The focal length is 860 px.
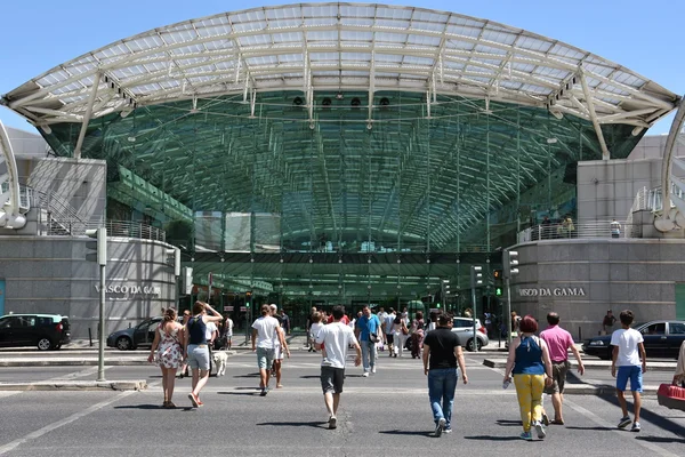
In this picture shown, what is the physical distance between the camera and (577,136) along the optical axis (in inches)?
1676

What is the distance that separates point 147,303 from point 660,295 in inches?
881

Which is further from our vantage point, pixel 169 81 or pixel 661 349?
pixel 169 81

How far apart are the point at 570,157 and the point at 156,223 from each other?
2050 cm

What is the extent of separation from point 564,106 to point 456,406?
31.6 meters

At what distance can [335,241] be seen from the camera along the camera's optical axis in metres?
43.1

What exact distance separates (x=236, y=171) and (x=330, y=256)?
6350mm

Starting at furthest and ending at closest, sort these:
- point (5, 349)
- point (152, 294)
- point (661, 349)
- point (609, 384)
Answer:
point (152, 294), point (5, 349), point (661, 349), point (609, 384)

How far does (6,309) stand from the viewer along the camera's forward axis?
3597cm

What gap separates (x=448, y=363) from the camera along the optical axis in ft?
36.1

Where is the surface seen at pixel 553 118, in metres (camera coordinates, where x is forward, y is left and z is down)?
(43.41, -10.60, -5.54)

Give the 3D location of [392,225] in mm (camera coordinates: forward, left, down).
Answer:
(42875, -2468, -142)

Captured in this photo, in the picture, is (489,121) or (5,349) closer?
(5,349)

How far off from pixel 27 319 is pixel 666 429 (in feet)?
84.9

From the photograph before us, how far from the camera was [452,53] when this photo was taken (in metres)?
38.2

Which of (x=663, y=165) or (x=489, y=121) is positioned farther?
(x=489, y=121)

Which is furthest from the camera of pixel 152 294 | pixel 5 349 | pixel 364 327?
pixel 152 294

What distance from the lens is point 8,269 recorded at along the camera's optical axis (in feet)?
119

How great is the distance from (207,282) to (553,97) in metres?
19.2

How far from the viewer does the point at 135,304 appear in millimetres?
39000

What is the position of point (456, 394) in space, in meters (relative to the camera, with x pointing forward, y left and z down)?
(15.76, -2.07, 3.03)

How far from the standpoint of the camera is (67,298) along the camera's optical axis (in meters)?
36.6

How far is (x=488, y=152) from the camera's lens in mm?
43406
